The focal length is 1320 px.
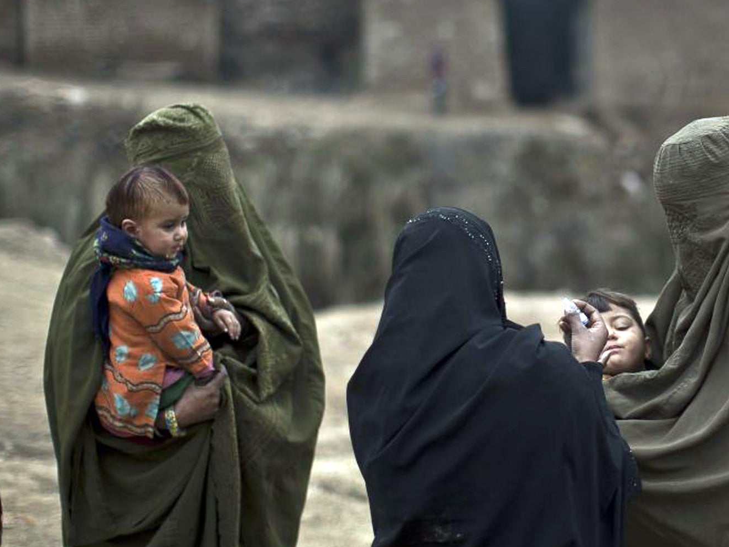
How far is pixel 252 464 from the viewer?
11.9 feet

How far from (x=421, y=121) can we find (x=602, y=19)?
272cm

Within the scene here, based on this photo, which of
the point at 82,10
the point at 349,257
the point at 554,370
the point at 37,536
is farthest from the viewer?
the point at 82,10

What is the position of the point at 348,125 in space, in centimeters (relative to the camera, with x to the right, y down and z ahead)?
(-17, -158, 1414)

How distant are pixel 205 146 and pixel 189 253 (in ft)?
0.98

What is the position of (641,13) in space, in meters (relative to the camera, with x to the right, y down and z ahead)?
(3.27, -3.08, 15.42)

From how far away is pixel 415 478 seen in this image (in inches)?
102

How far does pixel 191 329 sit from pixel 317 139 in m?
10.7

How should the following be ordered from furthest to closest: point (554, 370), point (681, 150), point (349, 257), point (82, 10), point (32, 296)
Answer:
point (82, 10) > point (349, 257) > point (32, 296) > point (681, 150) > point (554, 370)

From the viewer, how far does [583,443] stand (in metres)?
2.55

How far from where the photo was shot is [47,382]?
11.9 ft

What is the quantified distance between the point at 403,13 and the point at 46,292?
7.60 metres

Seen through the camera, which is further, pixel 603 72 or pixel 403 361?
pixel 603 72

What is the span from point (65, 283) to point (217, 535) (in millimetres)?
788

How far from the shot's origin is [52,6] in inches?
601

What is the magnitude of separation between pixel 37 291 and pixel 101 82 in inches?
274

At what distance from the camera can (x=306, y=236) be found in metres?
12.3

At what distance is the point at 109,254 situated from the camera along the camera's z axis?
3.30m

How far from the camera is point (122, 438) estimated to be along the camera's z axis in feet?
11.5

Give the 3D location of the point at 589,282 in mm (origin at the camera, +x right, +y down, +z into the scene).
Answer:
(2234, 91, 13036)

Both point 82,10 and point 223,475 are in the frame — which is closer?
point 223,475

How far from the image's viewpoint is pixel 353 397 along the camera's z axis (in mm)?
2742

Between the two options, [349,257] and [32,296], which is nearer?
[32,296]
